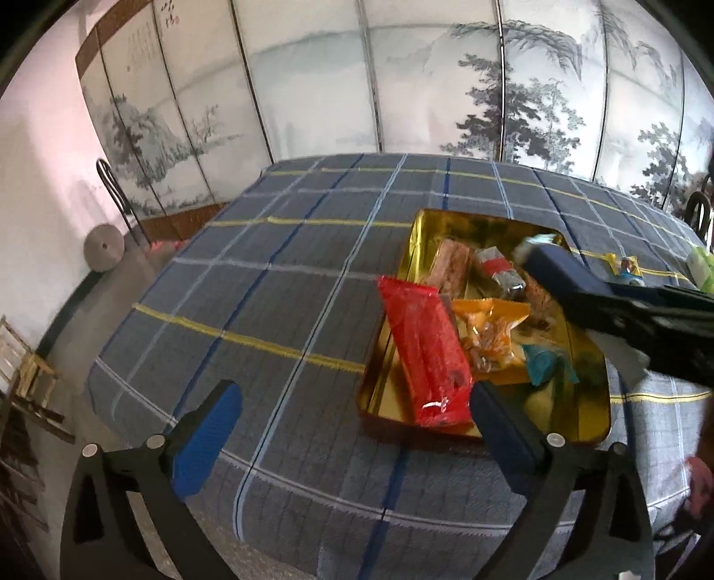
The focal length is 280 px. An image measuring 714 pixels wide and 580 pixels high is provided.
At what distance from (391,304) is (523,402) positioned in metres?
0.134

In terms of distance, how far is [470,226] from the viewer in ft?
0.931

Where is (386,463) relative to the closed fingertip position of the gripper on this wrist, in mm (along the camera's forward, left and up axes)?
(37, -22, -77)

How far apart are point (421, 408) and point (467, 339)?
0.254 feet

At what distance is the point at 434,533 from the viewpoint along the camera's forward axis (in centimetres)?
12.6

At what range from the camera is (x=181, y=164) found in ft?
3.910

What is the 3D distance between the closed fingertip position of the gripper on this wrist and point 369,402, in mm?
73

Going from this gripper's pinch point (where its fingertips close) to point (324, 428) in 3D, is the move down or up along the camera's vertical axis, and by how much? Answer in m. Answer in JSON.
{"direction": "down", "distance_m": 0.060}

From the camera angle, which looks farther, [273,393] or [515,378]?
[273,393]

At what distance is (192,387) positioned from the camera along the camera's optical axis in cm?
22.7

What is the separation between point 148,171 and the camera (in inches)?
48.83

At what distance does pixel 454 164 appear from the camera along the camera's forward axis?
509 mm

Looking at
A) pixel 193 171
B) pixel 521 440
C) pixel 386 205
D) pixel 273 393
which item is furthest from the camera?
pixel 193 171

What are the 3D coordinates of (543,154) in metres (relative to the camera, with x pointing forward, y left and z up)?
(0.781, -0.744, 0.591)

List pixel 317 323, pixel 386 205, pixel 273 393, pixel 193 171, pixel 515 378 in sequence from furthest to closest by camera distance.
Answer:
pixel 193 171 → pixel 386 205 → pixel 317 323 → pixel 273 393 → pixel 515 378

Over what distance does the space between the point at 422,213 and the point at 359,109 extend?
0.903 m

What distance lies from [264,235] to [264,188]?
212mm

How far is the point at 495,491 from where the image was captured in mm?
138

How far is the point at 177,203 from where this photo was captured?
4.667ft

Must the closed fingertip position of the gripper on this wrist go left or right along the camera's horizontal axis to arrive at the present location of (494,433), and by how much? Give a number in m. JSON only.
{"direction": "right", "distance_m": 0.048}

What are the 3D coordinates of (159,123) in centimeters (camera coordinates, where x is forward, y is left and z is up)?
(97.3, 108.5, 99.2)

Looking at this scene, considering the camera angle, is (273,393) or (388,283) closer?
(388,283)

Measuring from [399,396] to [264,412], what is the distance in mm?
111

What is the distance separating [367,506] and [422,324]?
5.17 inches

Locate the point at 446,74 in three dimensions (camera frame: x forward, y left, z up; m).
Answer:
(0.686, -0.323, 0.814)

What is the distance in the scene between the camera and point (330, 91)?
843mm

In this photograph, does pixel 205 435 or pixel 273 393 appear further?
pixel 273 393
